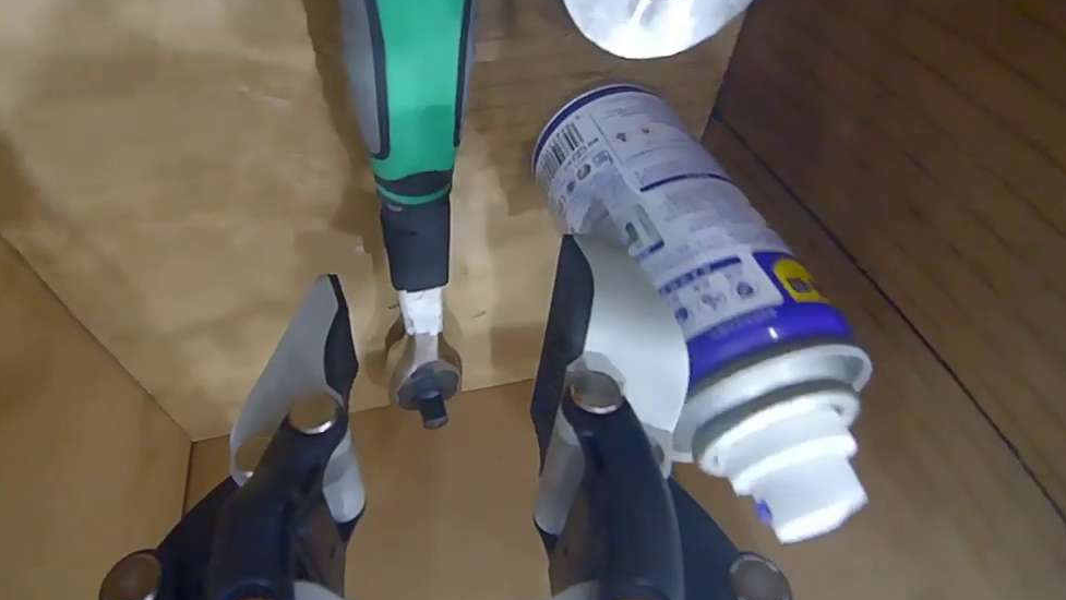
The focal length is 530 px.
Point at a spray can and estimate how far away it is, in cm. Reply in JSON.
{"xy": [779, 369], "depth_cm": 9.5}
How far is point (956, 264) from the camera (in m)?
0.095
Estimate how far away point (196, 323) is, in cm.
19.5
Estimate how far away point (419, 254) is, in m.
0.149
